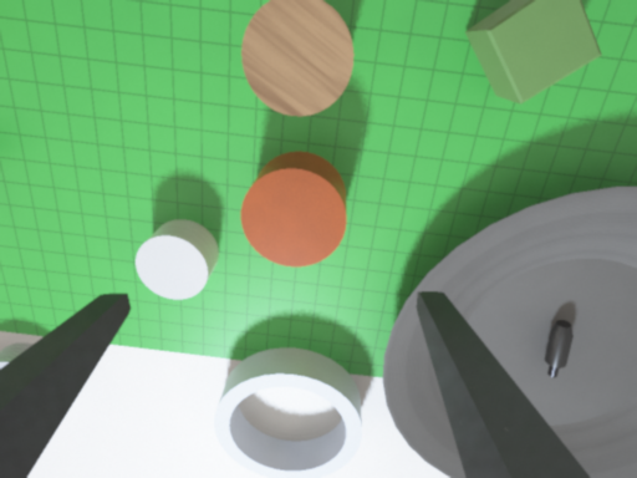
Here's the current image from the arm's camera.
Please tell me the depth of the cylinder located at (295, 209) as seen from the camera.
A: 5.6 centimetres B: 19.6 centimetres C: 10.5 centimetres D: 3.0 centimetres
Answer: B: 19.6 centimetres
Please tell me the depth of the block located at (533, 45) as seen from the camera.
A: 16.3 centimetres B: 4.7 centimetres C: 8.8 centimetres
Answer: A: 16.3 centimetres
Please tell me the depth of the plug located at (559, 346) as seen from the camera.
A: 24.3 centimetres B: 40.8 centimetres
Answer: A: 24.3 centimetres
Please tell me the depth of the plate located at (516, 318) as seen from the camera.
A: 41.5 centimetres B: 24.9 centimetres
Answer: B: 24.9 centimetres
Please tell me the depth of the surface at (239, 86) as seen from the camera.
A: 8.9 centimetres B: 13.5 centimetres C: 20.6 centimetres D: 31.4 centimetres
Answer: C: 20.6 centimetres
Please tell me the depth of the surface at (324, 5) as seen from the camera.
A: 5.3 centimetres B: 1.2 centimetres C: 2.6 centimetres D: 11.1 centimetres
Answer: D: 11.1 centimetres
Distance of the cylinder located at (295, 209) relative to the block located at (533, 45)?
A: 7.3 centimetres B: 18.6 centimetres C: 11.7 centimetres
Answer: C: 11.7 centimetres
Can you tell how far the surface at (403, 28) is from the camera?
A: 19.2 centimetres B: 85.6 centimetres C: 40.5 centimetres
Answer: A: 19.2 centimetres
